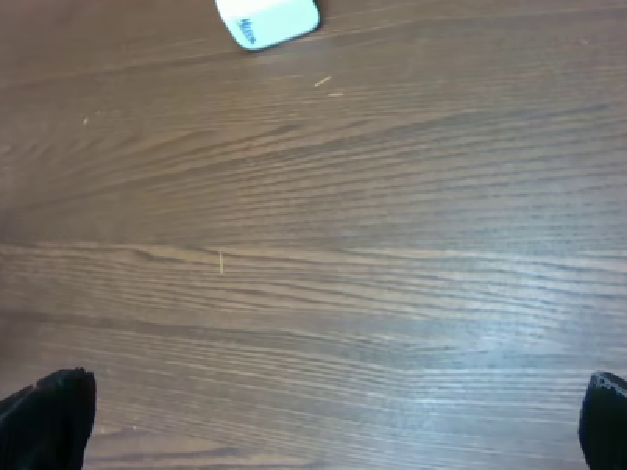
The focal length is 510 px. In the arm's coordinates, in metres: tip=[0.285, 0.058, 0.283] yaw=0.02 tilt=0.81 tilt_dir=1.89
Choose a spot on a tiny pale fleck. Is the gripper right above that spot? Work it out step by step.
Tiny pale fleck: pixel (322, 81)
Spot straight below the gripper: (456, 394)
Offset right in the image ≈ -0.107 m
Offset up in the image ≈ 0.284 m
Image right, in the arm's axes = (cos(yaw), sin(yaw)) = (cos(0.02), sin(0.02)) = (1.000, 0.020)
Image up, in the arm's axes = (-sin(yaw), cos(yaw)) = (-0.020, 1.000)
Move = offset right × image right + offset up × image up = -0.107 × (1.000, 0.020) + 0.284 × (-0.020, 1.000) = (-0.113, 0.282) m
New position = tip + move = (0.285, 0.058) + (-0.113, 0.282) = (0.172, 0.340) m
Length of the move = √((-0.113)² + 0.282²) = 0.304 m
Lined up (within 0.02 m)? 0.304 ≥ 0.02, so no
